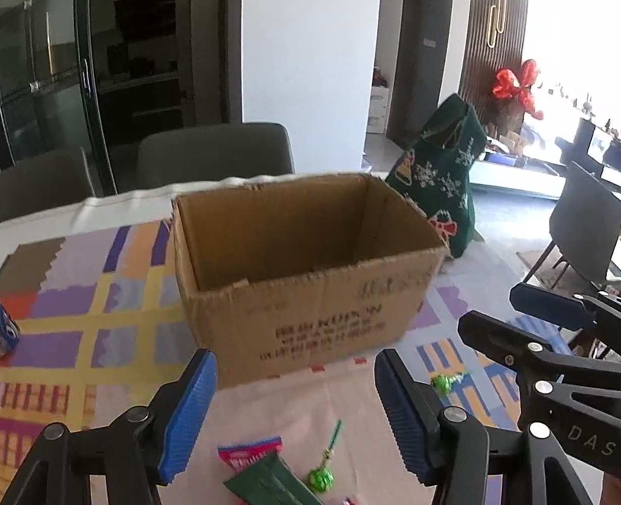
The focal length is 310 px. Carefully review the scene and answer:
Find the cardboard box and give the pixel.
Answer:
(299, 280)

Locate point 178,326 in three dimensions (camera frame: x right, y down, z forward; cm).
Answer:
(-16.1, 8.9, 34.6)

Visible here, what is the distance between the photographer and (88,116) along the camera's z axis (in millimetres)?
1109

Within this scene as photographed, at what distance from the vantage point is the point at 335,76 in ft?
4.046

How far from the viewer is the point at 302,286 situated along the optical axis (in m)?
0.220

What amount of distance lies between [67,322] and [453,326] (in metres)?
0.534

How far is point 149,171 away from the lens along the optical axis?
0.625 m

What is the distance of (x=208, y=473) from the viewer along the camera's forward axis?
216 millimetres

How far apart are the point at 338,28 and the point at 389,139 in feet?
8.211

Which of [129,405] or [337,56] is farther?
[337,56]

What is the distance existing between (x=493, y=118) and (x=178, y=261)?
9.534 feet

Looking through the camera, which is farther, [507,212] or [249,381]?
[507,212]

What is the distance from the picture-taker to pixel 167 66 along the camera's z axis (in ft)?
8.671

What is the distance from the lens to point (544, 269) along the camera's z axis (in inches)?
65.20

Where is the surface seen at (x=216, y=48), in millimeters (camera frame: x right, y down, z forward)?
(-416, -954, 1157)

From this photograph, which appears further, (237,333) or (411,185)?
(411,185)

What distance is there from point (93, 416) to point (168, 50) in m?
3.551

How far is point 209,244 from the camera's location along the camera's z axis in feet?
1.110
